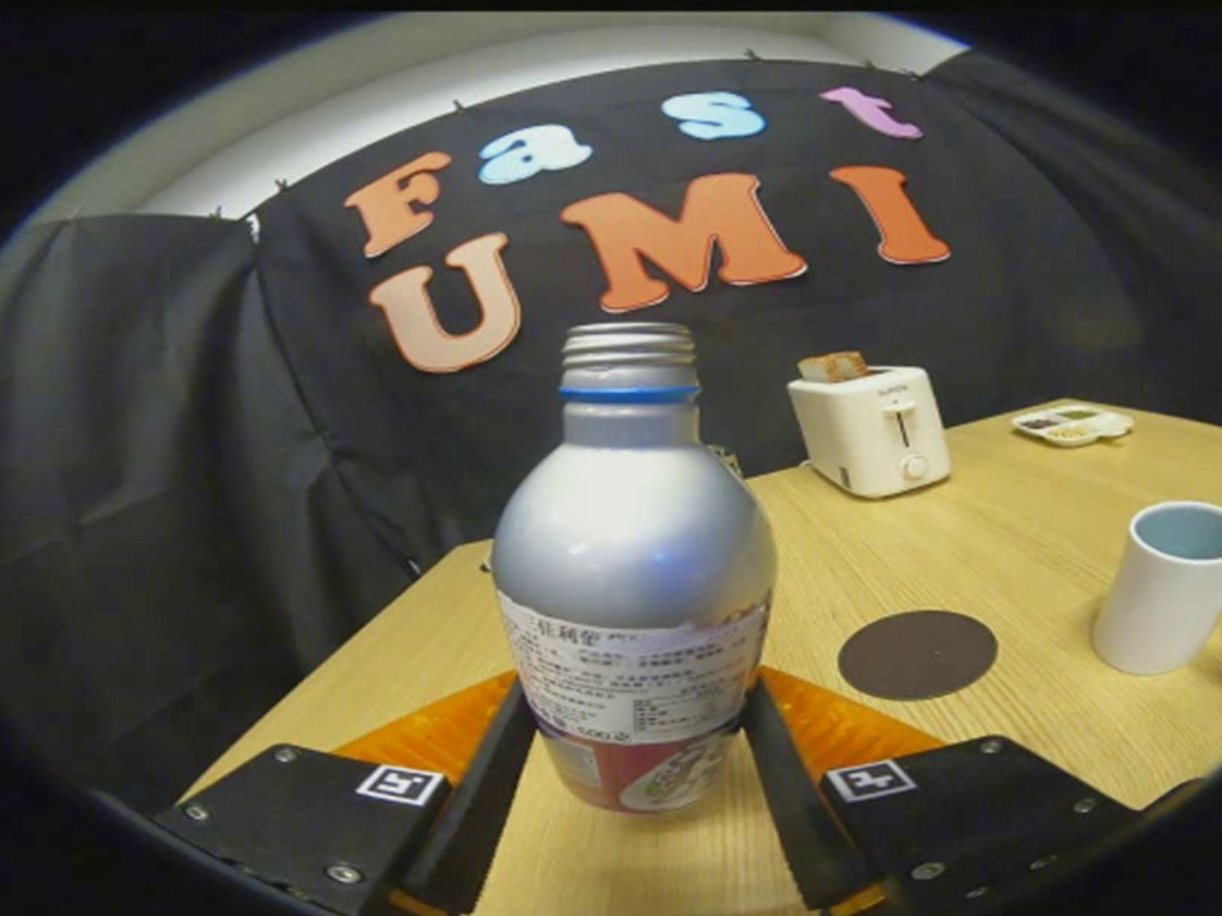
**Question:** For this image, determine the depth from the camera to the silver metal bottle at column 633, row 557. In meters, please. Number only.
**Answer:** 0.091

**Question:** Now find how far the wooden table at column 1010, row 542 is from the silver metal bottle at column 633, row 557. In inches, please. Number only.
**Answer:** 14.1

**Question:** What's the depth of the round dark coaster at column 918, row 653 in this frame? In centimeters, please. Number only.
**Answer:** 23.4

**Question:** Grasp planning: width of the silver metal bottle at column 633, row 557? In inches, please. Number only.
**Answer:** 2.4

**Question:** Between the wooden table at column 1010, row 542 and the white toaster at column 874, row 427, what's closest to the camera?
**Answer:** wooden table

